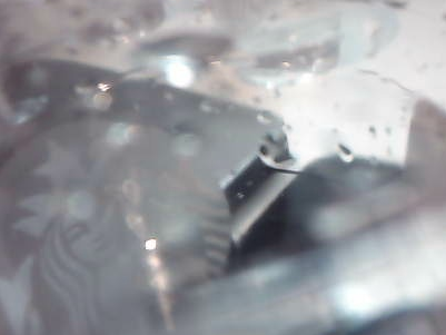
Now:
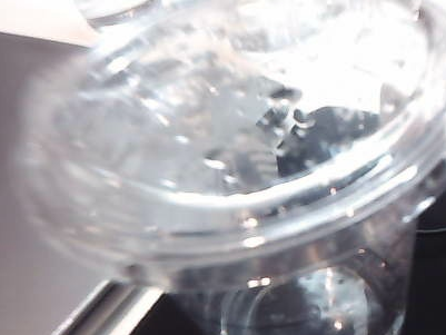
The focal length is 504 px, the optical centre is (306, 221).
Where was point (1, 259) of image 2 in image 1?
out of view
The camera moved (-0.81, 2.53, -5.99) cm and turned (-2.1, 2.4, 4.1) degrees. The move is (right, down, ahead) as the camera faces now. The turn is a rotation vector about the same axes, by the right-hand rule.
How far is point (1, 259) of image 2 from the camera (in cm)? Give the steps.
Match in image 1: out of view, so can't triangulate
Depth by eye ≈ 21.2 cm
